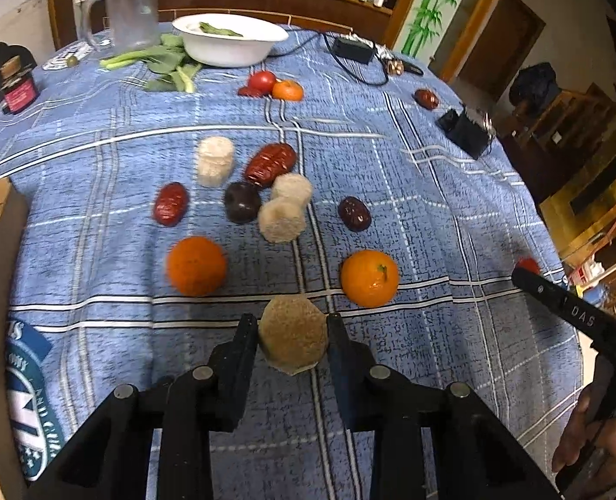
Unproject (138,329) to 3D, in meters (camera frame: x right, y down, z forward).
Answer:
(-0.094, 0.044, 0.123)

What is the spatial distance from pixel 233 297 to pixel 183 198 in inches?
2.87

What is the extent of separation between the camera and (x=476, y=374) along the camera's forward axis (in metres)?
0.159

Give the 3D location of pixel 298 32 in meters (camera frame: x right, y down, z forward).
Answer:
(-0.011, -0.422, 0.395)

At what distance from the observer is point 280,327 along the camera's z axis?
4.00 inches

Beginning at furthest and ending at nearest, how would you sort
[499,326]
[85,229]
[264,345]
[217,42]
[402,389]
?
[217,42]
[499,326]
[85,229]
[264,345]
[402,389]

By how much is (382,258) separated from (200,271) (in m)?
0.102

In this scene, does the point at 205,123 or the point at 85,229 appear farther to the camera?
the point at 205,123

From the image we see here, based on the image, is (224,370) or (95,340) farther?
(95,340)

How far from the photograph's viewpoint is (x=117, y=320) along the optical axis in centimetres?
12.1

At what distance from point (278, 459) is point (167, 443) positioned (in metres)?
0.095

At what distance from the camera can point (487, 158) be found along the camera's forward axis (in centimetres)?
30.4

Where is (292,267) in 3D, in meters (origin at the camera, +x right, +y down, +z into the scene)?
(-0.010, 0.011, 0.168)

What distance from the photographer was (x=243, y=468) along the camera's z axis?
10.3 centimetres

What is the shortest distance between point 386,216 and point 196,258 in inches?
5.69

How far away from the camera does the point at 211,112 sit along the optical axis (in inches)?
8.46

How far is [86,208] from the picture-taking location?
148 millimetres

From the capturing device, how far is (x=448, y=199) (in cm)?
24.6

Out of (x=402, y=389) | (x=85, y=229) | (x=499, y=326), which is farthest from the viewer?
(x=499, y=326)

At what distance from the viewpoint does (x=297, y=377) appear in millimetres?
136

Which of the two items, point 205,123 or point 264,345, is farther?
point 205,123

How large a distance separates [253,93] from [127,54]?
0.232 metres

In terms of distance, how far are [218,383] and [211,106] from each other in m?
0.237
